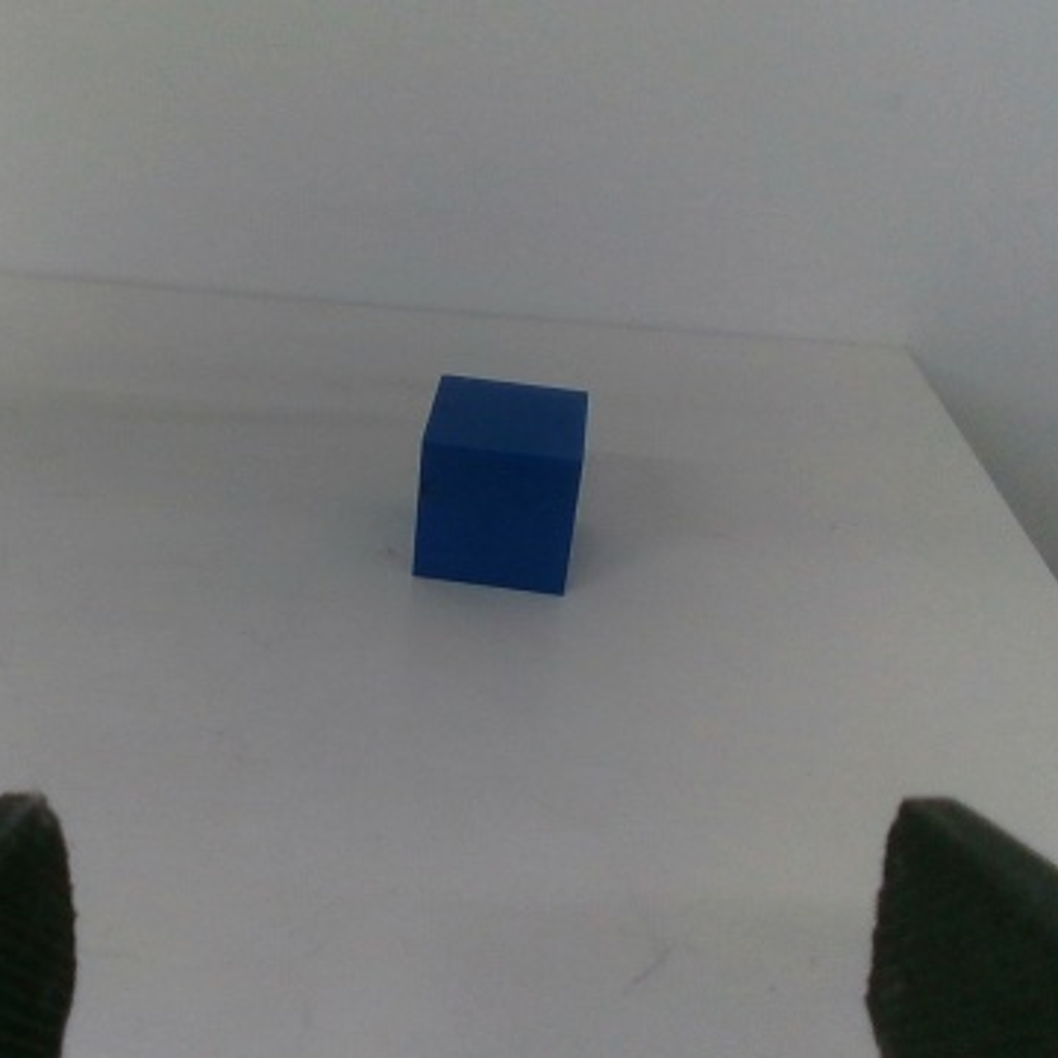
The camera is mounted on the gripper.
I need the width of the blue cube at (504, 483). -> Approximately 5.1 centimetres.
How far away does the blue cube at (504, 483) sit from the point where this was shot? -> That's 42.1 centimetres.
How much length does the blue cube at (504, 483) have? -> Around 7.2 centimetres long.
